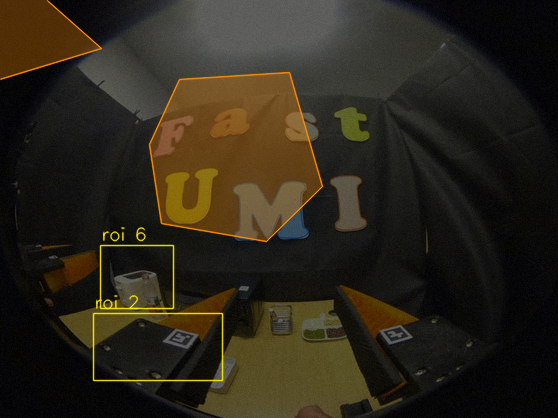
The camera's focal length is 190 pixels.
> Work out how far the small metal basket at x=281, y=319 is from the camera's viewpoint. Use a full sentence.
Seen from the camera, the small metal basket at x=281, y=319 lies at a depth of 51.3 cm.
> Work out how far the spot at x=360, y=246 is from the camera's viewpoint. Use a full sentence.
In camera coordinates, the spot at x=360, y=246 has a depth of 79.5 cm.
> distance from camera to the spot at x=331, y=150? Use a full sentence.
Along the camera's viewing axis, the spot at x=331, y=150 is 90.8 cm out.
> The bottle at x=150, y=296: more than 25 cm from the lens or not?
yes
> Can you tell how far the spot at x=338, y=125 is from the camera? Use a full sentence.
The spot at x=338, y=125 lies at roughly 94.9 cm from the camera.
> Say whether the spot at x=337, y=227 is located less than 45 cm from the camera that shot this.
no
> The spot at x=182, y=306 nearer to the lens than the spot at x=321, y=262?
yes
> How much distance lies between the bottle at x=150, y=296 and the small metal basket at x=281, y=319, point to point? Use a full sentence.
The distance from the bottle at x=150, y=296 to the small metal basket at x=281, y=319 is 47.1 cm.
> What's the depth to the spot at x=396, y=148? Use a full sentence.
The distance from the camera to the spot at x=396, y=148 is 86.7 cm.
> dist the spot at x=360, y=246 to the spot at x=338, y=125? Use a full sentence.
Measured point to point, the spot at x=360, y=246 and the spot at x=338, y=125 are 77.2 cm apart.
